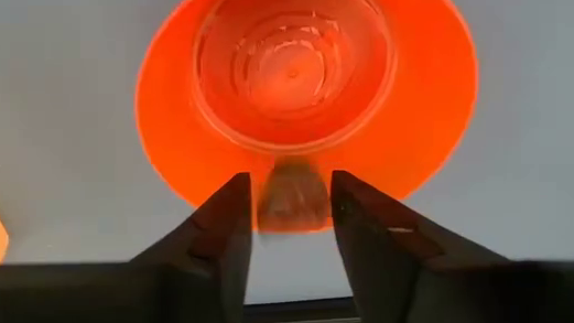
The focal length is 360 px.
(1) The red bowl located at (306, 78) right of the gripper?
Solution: Yes.
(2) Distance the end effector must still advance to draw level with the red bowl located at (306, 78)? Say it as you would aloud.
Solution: Sixty-six millimetres.
